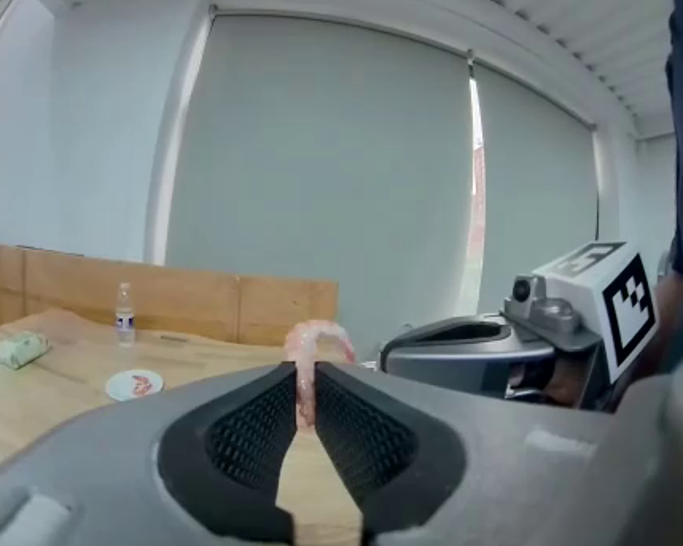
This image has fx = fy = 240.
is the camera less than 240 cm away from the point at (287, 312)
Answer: Yes
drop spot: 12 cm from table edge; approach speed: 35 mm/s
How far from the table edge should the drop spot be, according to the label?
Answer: The label puts the drop spot 12 cm from the table edge.
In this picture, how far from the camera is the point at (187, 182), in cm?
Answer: 102.8 cm
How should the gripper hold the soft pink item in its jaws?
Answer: Gently, without squeezing hard
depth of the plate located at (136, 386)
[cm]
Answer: 48.3 cm
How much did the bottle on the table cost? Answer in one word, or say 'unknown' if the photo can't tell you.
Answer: Unknown
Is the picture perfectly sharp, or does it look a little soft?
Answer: The picture looks a little soft, with some blur in the areas closest to the camera.
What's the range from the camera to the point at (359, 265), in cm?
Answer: 131.7 cm
